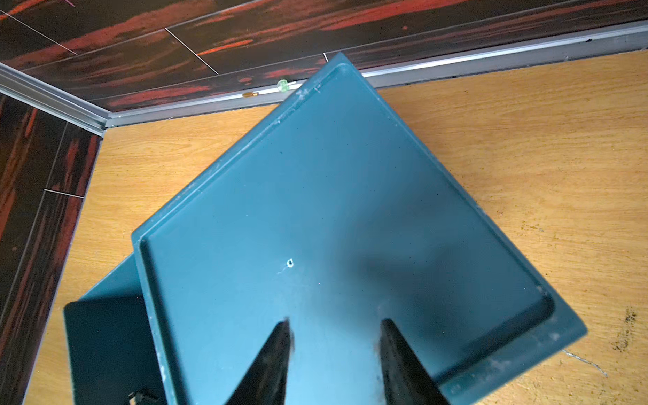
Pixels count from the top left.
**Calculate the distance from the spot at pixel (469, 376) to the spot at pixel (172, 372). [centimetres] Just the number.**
16.0

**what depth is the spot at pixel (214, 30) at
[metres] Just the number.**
0.366

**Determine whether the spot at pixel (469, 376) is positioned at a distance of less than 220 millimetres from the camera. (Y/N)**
Y

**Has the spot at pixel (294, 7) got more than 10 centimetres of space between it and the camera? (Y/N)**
Y

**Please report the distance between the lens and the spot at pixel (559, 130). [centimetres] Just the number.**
30.0

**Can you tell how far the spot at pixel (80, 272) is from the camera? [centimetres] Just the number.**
53.4

